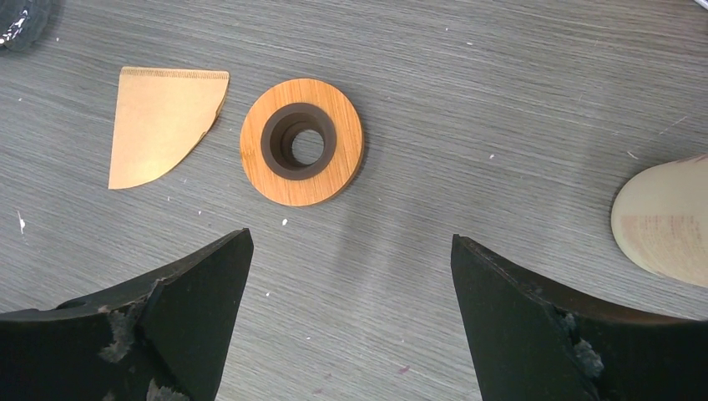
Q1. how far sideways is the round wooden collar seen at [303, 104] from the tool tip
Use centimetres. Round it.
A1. left: 4 centimetres

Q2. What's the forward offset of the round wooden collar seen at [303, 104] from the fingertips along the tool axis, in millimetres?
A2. approximately 153 millimetres

